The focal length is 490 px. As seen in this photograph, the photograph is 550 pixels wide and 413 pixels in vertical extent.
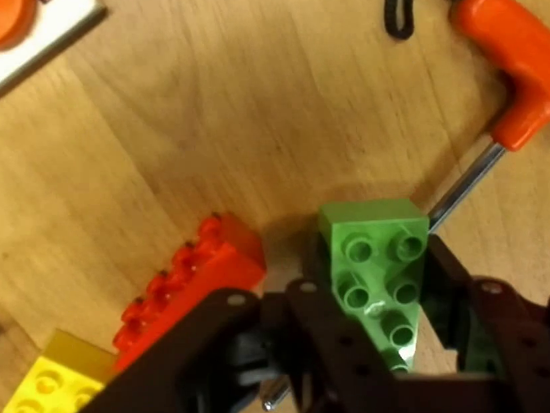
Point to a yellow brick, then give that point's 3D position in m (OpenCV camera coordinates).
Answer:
(57, 383), at (-0.082, 0.067, 0.188)

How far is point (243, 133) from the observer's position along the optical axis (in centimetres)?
18.1

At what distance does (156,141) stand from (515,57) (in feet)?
0.424

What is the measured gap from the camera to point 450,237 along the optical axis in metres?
0.205

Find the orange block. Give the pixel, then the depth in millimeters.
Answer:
(201, 271), 160 millimeters

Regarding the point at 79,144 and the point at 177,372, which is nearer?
the point at 177,372

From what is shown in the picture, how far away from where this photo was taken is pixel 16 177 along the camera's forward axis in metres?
0.179

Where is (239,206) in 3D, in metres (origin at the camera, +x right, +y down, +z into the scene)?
(-0.014, 0.000, 0.191)

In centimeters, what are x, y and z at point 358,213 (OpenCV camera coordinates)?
(2.7, 0.2, 16.0)

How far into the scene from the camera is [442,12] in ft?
0.567

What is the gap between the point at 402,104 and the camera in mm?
183

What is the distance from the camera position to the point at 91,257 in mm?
193

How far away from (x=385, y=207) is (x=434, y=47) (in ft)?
0.206

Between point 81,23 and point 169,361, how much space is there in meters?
0.115

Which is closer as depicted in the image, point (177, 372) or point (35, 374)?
point (177, 372)

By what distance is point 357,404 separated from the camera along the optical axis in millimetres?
78

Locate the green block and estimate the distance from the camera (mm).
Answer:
(379,259), 155 mm

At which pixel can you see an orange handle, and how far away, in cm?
[535, 66], 16.6 cm

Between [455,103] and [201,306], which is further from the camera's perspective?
[455,103]

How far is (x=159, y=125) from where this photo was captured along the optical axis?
0.583ft

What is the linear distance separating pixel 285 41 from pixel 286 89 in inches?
0.65
